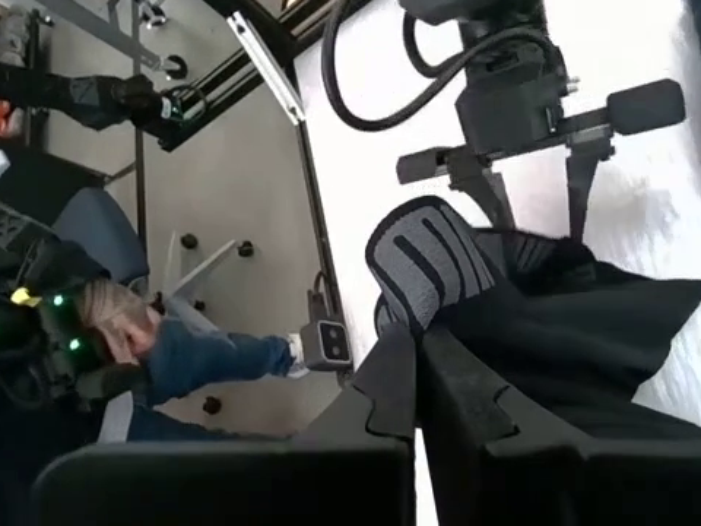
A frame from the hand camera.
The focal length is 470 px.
As the crow flies, the surface at <76, 56> to the surface at <497, 133> is 3734 mm.
The z-distance from the camera to the surface at <609, 278> is 357 mm.
Of the surface at <343, 72> and the surface at <76, 56>, the one nearer the lens is the surface at <343, 72>.
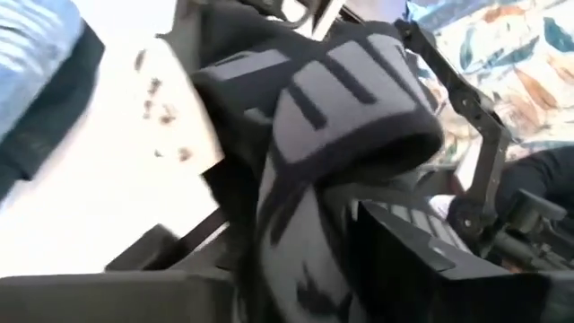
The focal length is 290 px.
As the crow flies, the surface at <127, 59> to the surface at <510, 49> is 2369 mm.
The z-distance from the camera to the surface at <94, 92> is 436 mm.
Of the surface at <62, 170> and the surface at <531, 296>, the one nearer the lens is the surface at <531, 296>.
